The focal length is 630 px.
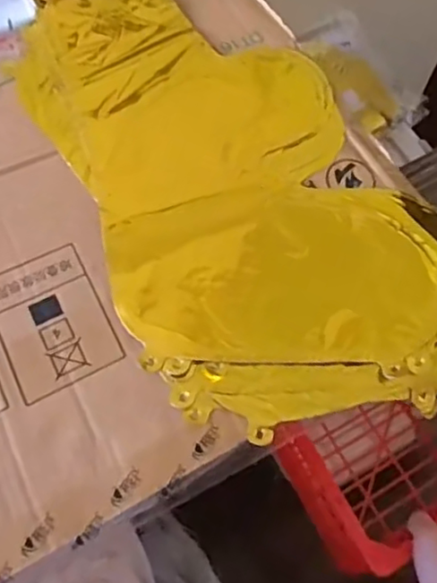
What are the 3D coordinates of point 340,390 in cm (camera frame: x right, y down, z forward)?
(7.8, 6.0, 40.5)

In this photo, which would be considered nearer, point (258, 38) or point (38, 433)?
point (38, 433)

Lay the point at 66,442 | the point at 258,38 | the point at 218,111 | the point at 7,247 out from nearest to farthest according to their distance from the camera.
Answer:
the point at 66,442 < the point at 7,247 < the point at 218,111 < the point at 258,38

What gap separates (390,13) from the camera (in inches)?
45.79

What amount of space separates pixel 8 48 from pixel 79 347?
10.55 inches

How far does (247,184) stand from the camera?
17.66 inches

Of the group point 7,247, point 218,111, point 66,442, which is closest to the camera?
point 66,442

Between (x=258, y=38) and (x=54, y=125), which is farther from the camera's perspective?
(x=258, y=38)

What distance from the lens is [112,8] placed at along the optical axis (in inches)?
20.21

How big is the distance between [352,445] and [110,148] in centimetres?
48.9

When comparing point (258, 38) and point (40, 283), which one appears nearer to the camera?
point (40, 283)

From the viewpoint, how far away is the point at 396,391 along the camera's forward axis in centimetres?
40.5

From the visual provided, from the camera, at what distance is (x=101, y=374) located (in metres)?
0.40

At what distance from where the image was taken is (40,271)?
0.42 m

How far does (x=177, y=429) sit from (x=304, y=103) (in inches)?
10.48

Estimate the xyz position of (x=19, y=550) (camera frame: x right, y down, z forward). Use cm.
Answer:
(-10.8, 13.8, 36.5)

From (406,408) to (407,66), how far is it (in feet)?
2.60

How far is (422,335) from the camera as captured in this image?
41.4 centimetres

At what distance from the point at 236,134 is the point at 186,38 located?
0.359 feet

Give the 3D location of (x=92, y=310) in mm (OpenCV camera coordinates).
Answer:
(-81, 10, 414)

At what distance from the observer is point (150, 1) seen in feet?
1.71

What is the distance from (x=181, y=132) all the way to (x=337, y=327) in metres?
0.18

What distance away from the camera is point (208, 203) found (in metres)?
0.44
